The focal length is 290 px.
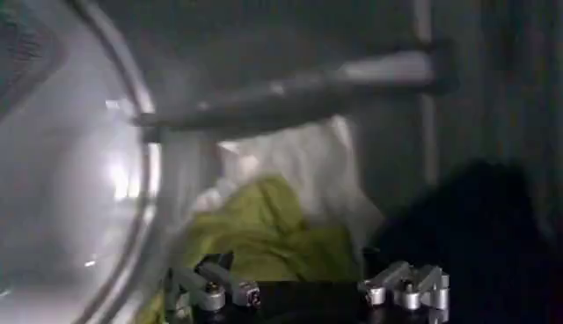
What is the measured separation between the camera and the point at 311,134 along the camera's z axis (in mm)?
247

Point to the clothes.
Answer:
(265, 233)

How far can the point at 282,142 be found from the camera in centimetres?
24.7

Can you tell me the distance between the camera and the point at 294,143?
24.7 cm

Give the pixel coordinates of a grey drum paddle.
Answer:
(290, 89)
